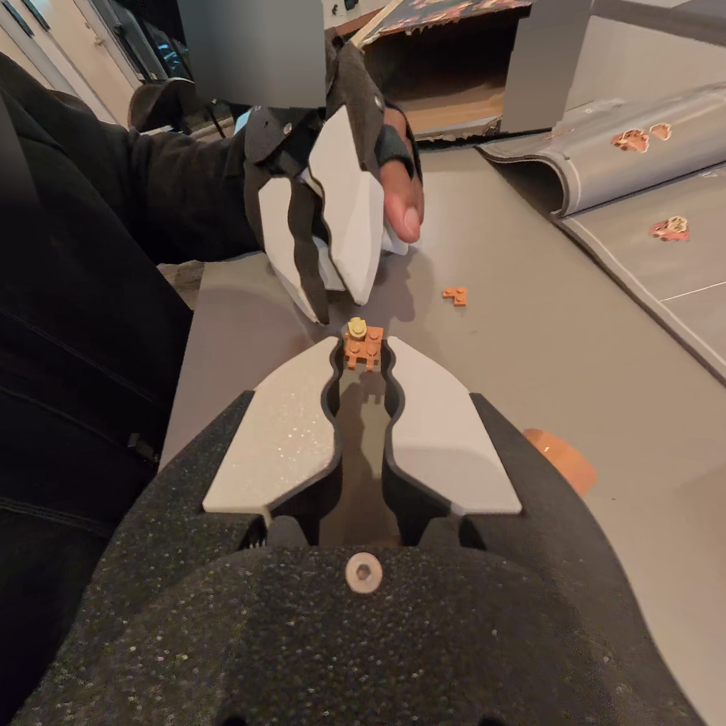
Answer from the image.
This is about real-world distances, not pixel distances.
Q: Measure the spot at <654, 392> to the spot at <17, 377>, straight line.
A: about 31.3 centimeters
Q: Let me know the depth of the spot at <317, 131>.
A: about 15.5 centimeters
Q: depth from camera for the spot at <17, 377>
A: about 14.7 centimeters
